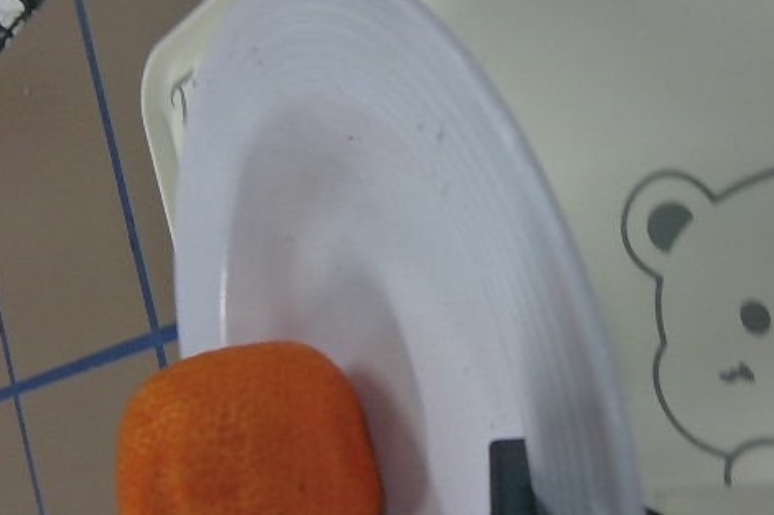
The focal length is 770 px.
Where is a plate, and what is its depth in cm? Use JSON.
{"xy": [381, 229], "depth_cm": 22.7}
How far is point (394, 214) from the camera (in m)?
0.217
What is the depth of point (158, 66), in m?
0.415
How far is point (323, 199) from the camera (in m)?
0.250
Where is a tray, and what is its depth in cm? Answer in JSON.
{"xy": [694, 32], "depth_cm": 23.6}
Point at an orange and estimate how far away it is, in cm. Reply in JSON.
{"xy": [249, 468], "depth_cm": 26.0}
